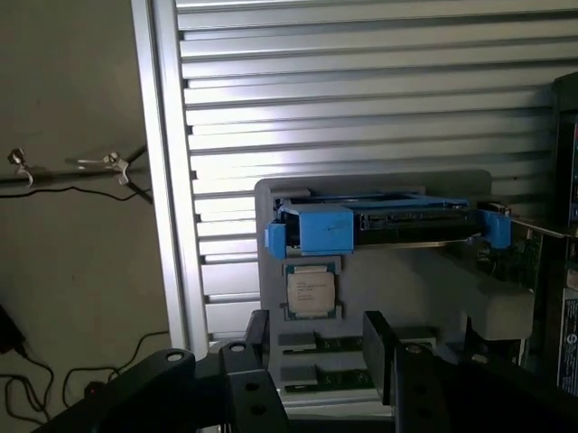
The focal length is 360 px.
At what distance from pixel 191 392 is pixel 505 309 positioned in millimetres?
173

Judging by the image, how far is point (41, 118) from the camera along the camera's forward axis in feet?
3.62

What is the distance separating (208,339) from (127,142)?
37.38 inches

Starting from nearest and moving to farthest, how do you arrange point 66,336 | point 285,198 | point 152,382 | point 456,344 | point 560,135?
point 152,382 → point 285,198 → point 560,135 → point 456,344 → point 66,336

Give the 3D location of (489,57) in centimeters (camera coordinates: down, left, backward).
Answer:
(-14.3, -17.6, -30.6)

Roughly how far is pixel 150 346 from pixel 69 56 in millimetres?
963

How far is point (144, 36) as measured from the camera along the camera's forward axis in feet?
0.97

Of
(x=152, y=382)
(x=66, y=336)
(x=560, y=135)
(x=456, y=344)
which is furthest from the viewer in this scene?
(x=66, y=336)

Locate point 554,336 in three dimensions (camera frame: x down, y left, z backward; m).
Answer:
(0.110, -0.254, -0.334)

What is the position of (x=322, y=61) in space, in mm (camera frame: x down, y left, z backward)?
(-137, -30, -305)

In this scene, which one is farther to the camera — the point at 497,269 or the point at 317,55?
the point at 317,55

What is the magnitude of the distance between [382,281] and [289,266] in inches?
3.53

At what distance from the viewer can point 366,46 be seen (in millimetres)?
304

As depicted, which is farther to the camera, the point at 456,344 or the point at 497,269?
the point at 456,344

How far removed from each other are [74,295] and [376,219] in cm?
128.4

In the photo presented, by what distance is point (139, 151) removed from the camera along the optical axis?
819 millimetres

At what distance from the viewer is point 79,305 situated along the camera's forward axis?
118.3cm

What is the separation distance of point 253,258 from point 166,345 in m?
1.03

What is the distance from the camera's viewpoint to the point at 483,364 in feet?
0.30

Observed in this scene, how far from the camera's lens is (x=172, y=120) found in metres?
0.31

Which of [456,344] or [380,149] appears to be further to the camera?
[456,344]

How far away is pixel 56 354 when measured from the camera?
1215 mm

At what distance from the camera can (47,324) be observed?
3.927 ft
